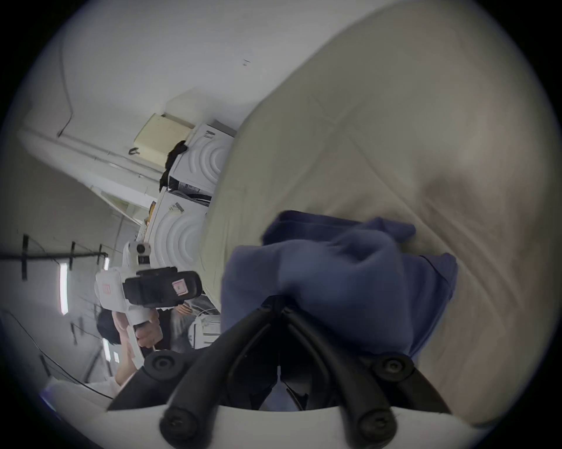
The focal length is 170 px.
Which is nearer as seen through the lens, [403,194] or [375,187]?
[403,194]

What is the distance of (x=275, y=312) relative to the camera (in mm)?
82

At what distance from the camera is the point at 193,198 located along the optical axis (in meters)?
1.089

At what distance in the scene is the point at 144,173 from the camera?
57.13 inches

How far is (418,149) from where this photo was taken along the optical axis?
0.100 meters

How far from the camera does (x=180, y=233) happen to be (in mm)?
925

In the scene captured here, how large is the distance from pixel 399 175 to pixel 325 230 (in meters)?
0.084

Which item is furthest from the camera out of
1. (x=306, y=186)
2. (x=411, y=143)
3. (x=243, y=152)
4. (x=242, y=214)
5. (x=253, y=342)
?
(x=243, y=152)

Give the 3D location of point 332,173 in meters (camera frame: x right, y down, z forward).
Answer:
(0.059, -0.060, 0.181)

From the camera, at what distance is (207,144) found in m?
1.103

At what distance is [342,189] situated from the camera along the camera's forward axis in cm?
16.1

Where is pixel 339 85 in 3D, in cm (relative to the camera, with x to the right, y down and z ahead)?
(10.8, -25.8, 22.5)

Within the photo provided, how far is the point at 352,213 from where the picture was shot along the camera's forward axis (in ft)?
0.466

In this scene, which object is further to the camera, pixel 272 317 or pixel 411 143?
pixel 411 143

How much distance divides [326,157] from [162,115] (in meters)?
1.814

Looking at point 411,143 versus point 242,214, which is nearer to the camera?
point 411,143

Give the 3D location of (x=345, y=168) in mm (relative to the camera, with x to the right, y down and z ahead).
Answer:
(70, -61, 165)

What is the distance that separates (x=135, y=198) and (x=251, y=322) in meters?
2.367

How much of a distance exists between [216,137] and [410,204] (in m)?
1.399

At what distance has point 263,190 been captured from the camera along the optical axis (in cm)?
32.5

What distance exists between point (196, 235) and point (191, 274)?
0.915 metres

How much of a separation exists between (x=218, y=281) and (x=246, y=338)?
37.6cm

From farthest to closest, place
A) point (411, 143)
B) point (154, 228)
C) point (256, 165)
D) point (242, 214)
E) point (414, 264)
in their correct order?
point (154, 228)
point (256, 165)
point (242, 214)
point (411, 143)
point (414, 264)
